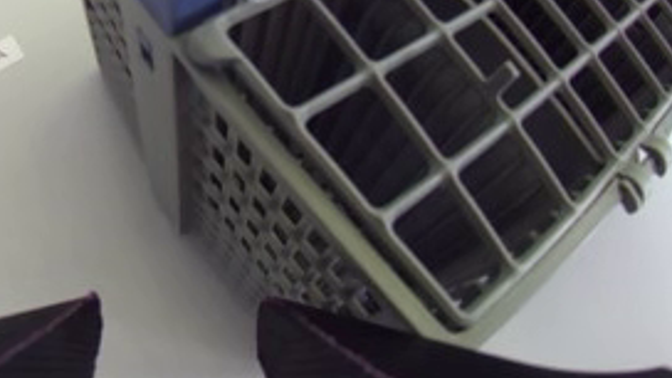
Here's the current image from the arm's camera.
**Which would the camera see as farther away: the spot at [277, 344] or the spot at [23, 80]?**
The spot at [23, 80].

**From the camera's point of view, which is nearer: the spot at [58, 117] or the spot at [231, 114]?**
The spot at [231, 114].

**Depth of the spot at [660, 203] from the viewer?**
Roughly 0.258 m.

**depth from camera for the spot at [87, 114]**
Roughly 0.198 m.

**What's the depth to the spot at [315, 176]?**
Roughly 0.095 m.

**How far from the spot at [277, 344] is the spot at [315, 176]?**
Roughly 0.034 m.

